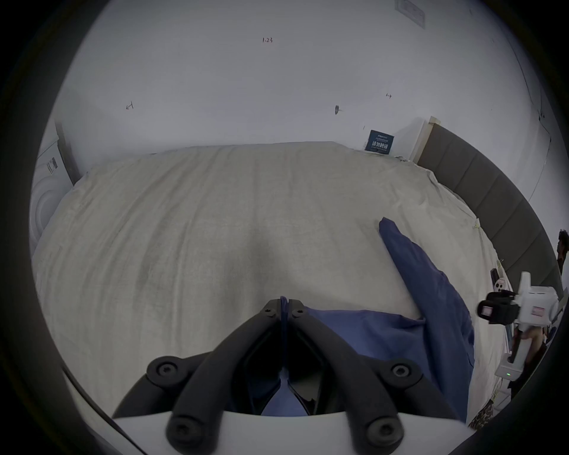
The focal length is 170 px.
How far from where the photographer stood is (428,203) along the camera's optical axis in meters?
0.457

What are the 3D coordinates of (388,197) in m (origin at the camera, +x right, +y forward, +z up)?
(0.318, 0.446, 0.094)

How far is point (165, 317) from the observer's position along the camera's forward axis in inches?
7.09

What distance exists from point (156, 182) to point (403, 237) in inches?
26.07

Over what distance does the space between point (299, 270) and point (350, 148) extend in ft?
2.262

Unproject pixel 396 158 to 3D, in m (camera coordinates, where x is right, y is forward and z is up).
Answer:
(0.623, 0.749, 0.385)

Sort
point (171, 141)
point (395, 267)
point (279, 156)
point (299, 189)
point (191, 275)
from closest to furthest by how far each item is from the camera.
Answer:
1. point (191, 275)
2. point (395, 267)
3. point (299, 189)
4. point (279, 156)
5. point (171, 141)

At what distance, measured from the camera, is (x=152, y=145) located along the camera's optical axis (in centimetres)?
58.8

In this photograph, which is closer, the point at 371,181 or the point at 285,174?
the point at 285,174

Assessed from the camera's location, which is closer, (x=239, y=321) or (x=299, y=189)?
(x=239, y=321)

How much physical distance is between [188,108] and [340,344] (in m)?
0.847

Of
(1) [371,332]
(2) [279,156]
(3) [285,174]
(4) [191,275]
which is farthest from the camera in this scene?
(2) [279,156]

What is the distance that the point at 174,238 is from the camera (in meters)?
0.275

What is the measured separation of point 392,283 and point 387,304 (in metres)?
0.046

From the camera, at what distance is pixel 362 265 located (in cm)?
28.1

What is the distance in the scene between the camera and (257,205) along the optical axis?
0.360 meters

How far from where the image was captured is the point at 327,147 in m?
0.675

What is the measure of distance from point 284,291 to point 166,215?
0.298 metres

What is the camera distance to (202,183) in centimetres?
40.2

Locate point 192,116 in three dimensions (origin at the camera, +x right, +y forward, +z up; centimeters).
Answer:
(-40.1, 54.9, 48.4)

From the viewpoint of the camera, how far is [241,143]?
2.258ft

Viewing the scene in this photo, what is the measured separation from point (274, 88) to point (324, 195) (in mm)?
523
